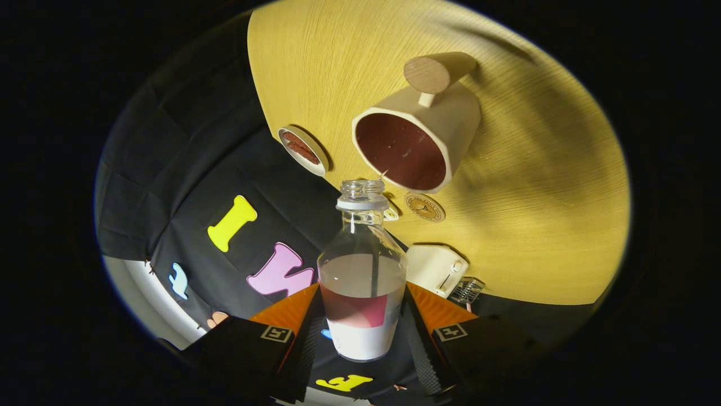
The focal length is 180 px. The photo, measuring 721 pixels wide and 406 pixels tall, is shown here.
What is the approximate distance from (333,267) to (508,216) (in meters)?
0.310

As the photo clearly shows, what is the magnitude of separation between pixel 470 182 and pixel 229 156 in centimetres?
106.3

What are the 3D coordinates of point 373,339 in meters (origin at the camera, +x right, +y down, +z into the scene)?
(0.005, 0.112, 0.107)

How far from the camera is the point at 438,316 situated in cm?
8.5

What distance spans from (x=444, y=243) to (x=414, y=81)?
1.664 feet

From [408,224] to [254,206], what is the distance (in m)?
0.662

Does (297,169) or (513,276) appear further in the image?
(297,169)

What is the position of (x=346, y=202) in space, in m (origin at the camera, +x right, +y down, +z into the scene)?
(-0.011, -0.005, 0.105)

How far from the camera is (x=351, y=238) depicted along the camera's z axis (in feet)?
0.356

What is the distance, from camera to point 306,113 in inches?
14.18

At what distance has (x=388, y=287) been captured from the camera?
10.1 cm

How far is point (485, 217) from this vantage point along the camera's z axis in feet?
1.003

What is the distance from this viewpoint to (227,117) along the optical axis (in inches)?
23.15

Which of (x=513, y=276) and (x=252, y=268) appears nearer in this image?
(x=513, y=276)

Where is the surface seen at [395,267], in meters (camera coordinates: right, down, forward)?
(0.018, 0.040, 0.106)

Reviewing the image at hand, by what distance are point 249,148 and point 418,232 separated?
916 mm

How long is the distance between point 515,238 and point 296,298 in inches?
15.31

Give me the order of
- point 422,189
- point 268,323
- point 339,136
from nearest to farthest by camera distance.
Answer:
1. point 268,323
2. point 422,189
3. point 339,136

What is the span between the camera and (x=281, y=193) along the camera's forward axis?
2.471ft

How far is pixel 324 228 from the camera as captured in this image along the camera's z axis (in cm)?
74.8

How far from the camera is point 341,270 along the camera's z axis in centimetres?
10.1

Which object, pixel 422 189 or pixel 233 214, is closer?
pixel 422 189

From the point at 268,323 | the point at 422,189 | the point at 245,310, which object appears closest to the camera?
the point at 268,323
